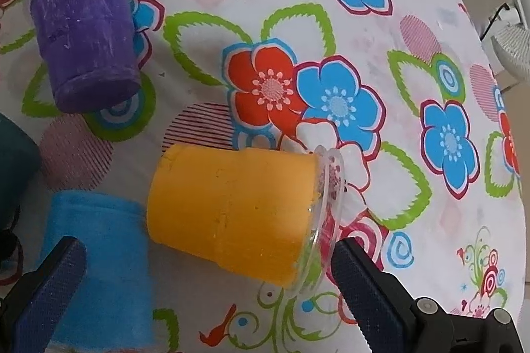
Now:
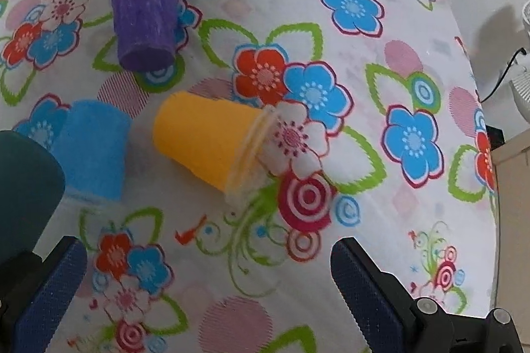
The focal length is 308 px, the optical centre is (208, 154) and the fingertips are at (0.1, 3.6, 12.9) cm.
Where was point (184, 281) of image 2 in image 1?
out of view
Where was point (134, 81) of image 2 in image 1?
[86, 127]
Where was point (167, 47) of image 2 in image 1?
[128, 72]
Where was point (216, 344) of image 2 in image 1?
out of view
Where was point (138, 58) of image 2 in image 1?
[87, 95]
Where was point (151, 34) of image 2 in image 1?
[100, 57]
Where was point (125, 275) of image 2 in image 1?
out of view
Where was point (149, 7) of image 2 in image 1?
[89, 13]
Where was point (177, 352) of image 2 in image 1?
out of view
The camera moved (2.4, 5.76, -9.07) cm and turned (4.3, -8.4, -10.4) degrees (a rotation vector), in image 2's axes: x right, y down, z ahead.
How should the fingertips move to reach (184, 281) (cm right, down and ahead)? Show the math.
Match in image 1: out of view, so can't triangulate
Depth by eye: about 23.7 cm
Right of the camera: about -2.0 cm
Down from the camera: about 10.4 cm
From the fingertips = (right, down, depth) - fingertips = (-2.0, 10.4, 23.7) - (0.1, 3.6, 12.9) = (-2.1, 6.8, 10.8) cm
Between the fingers? no
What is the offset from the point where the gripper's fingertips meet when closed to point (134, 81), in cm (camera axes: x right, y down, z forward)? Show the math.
Match in image 1: (86, 127)
Lens distortion: small
Corrected for the turn = (86, 127) rotated by (-4.3, 8.4, 10.4) degrees = (140, 134)
Disparity in y = 134 - 81 = 53 px
Pixels from centre = 134 - 154 = -20 px
Depth = (focal length * move down - pixels from centre * move ahead) / disparity = (308 * 5.76 - (-20) * (-9.07)) / 53 = (1774.08 - 181.4) / 53 = 1592.68 / 53 = 30.1 cm
Right of the camera: about -7.5 cm
Down from the camera: about -7.4 cm
From the fingertips = (right, down, depth) - fingertips = (-7.5, -7.4, 30.1) - (0.1, 3.6, 12.9) = (-7.6, -11.0, 17.2) cm
Between the fingers? no
